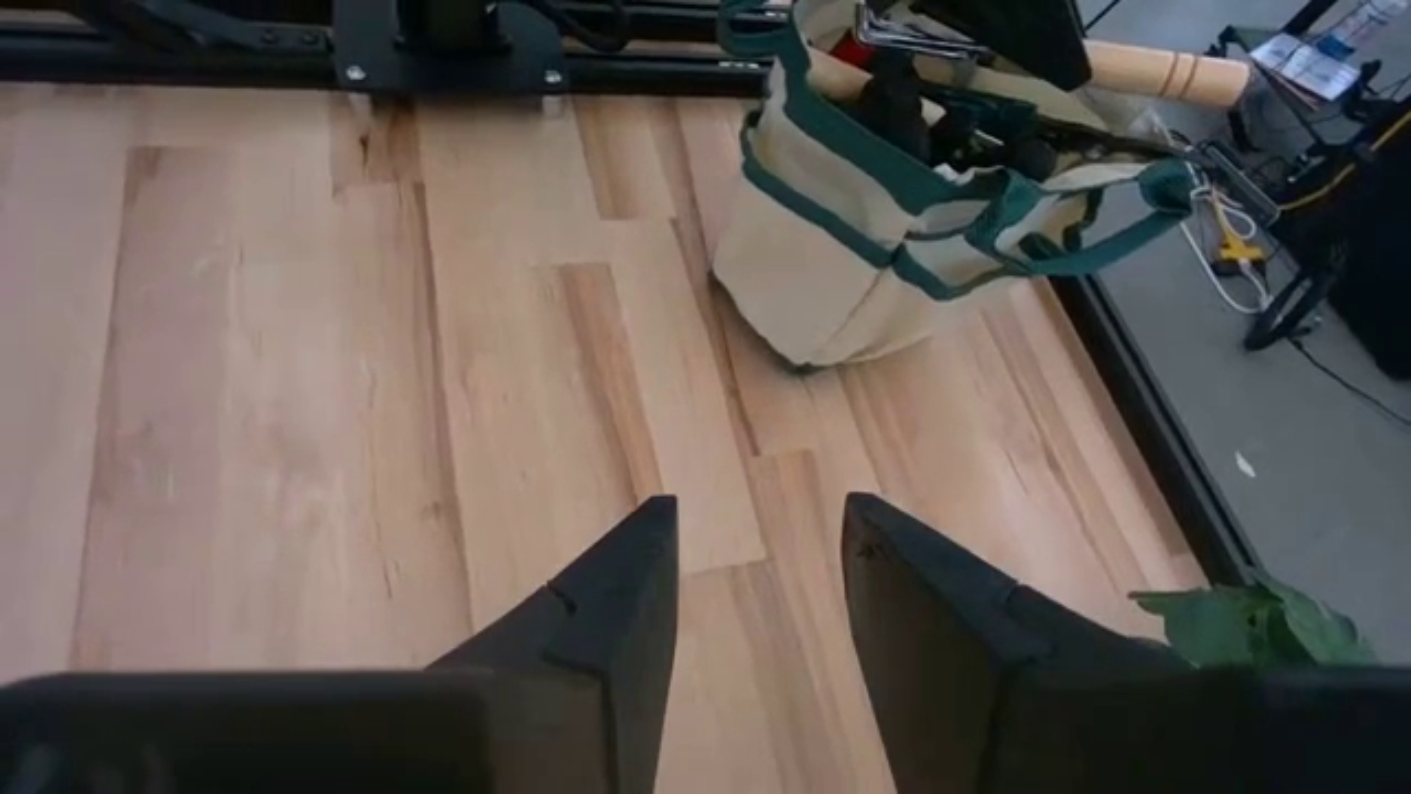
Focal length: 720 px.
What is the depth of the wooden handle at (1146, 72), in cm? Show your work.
True size ≈ 5.9 cm
Endpoints: (1091, 65), (1244, 86)
Size in the image = sqrt((1244 - 1091)^2 + (86 - 65)^2) = 154 px
Depth = focal length * true size / size in the image = 720 * 5.9 / 154 = 27.6 cm
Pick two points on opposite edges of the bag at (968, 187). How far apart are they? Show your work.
True size ≈ 20.7 cm
Endpoints: (744, 180), (1189, 195)
Size in the image = sqrt((1189 - 744)^2 + (195 - 180)^2) = 445 px
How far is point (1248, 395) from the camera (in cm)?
174.0
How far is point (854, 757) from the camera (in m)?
0.308
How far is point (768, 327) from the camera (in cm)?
37.1
